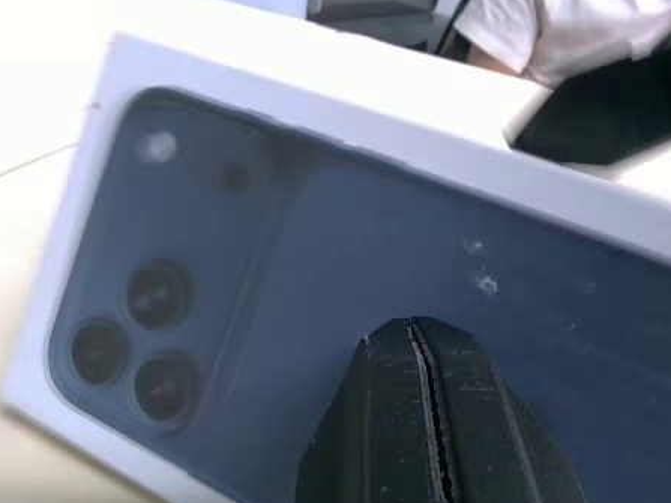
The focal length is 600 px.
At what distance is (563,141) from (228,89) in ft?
0.36

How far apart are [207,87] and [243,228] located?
2.9 cm

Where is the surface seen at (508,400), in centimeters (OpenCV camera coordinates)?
(2.1, 1.8, 7.0)

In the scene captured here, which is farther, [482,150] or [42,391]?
[42,391]

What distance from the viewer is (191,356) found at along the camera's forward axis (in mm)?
123

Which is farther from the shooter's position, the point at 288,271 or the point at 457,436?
the point at 288,271

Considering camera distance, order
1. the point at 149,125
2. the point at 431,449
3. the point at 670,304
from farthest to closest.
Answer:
the point at 149,125 > the point at 670,304 > the point at 431,449

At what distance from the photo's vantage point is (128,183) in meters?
0.13

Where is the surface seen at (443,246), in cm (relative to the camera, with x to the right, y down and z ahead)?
(1.9, -0.1, 10.7)

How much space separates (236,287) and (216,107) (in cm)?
3.6

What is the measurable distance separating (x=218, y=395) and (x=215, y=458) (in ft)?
0.04

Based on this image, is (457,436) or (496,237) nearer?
(457,436)

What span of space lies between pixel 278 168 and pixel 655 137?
12.7 centimetres

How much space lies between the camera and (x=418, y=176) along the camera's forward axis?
10.7 centimetres

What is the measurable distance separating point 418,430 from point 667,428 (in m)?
0.06

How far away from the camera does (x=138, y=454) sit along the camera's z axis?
0.13 meters

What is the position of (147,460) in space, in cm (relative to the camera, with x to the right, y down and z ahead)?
(-4.1, 4.6, 12.8)

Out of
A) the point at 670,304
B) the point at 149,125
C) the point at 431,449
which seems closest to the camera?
the point at 431,449

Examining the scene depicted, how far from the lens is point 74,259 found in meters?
0.13

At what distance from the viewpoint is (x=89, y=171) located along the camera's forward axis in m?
0.13

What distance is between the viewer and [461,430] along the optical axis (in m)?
0.06

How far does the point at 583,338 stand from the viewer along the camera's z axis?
9.8 cm

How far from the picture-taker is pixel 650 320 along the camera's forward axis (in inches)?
3.71
